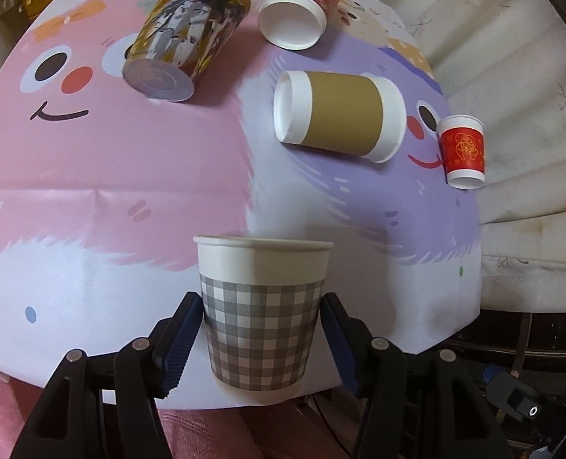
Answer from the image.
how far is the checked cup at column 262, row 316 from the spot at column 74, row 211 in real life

Approximately 14.7cm

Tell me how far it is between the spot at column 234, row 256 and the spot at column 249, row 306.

Approximately 2.1cm

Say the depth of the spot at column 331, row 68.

Approximately 22.1cm

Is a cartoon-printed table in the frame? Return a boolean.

True

